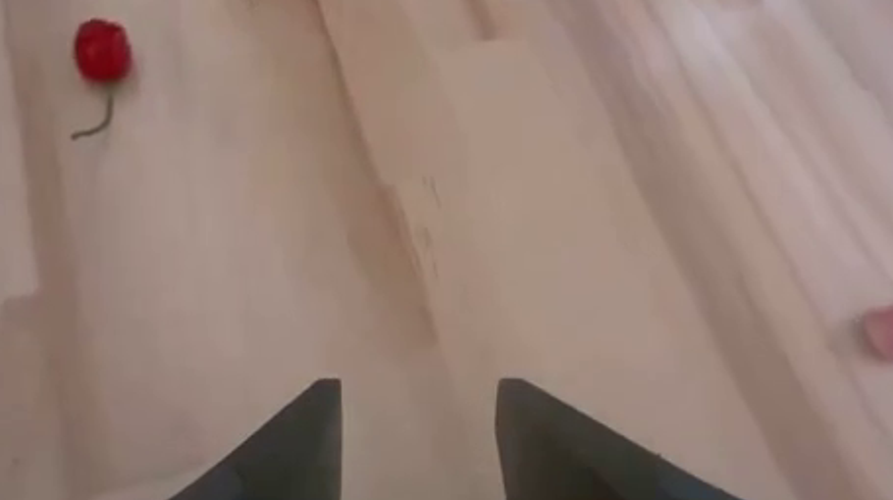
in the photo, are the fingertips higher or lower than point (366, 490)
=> higher
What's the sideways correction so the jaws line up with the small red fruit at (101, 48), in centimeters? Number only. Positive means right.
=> -12.1
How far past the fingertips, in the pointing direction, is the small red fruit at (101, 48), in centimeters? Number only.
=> 18.4
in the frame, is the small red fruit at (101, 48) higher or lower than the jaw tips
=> higher
